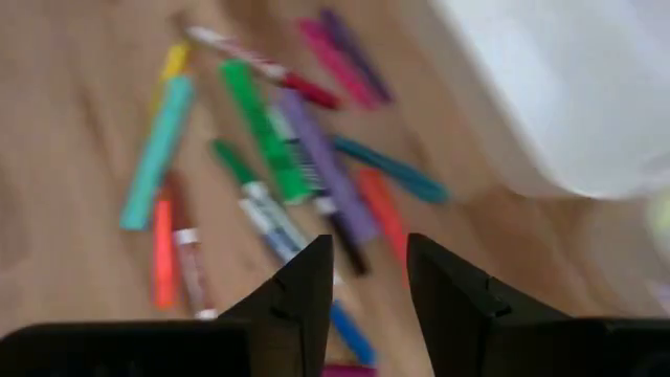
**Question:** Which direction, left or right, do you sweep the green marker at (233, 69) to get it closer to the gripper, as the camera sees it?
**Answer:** right

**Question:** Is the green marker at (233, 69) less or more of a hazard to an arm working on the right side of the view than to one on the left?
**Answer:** less

